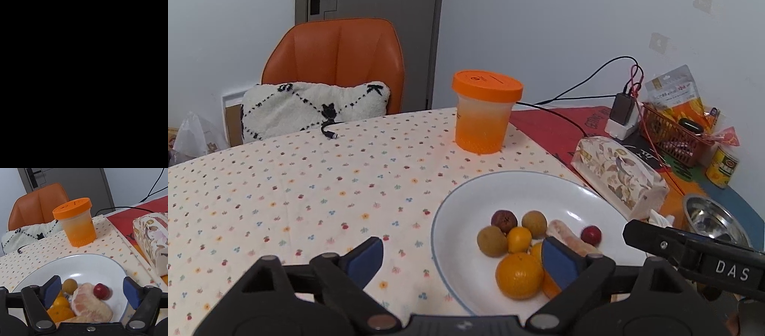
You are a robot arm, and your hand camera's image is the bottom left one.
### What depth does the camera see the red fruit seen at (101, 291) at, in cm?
Estimated at 21.0cm.

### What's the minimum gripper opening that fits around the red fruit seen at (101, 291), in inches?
I'd say 0.9in.

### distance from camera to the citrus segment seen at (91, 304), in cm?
19.8cm or so.

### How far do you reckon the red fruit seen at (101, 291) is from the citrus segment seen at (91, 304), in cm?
That's roughly 2.4cm.

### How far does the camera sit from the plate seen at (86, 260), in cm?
Close to 27.7cm.

